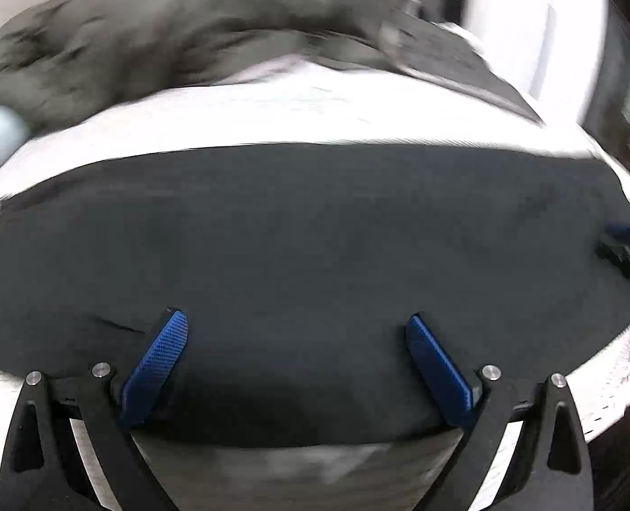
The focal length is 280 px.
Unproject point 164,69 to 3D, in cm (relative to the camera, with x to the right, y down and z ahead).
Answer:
(-27.3, -34.0, 37.2)

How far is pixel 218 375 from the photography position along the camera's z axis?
0.108m

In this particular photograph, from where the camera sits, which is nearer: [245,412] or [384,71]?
[245,412]

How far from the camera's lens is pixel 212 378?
107mm

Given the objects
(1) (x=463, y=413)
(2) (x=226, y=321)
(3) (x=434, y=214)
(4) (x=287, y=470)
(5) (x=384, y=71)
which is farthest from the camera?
(5) (x=384, y=71)

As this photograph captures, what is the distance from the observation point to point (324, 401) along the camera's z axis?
0.107 metres

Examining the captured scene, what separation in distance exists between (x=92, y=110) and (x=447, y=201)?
1.949 ft

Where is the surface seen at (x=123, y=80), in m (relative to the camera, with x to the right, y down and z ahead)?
(-0.344, -0.316, 0.342)

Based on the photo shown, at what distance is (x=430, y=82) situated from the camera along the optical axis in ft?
1.898

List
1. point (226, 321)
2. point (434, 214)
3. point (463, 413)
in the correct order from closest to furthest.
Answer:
point (463, 413) < point (226, 321) < point (434, 214)

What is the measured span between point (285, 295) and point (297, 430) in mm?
65

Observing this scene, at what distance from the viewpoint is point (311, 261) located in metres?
0.150

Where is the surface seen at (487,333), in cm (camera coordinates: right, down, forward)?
(9.9, 4.6, 13.4)

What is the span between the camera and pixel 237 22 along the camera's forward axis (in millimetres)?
398

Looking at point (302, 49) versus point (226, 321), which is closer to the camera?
point (226, 321)

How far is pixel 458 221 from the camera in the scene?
0.602ft

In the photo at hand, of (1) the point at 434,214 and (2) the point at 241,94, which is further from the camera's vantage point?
(2) the point at 241,94

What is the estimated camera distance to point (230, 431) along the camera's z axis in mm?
95

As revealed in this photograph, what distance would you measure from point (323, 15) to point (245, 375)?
78.1cm

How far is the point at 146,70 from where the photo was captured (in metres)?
0.353

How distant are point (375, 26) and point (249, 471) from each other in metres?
0.903

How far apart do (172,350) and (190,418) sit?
3.1 cm

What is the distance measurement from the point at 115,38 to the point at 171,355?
0.517 metres
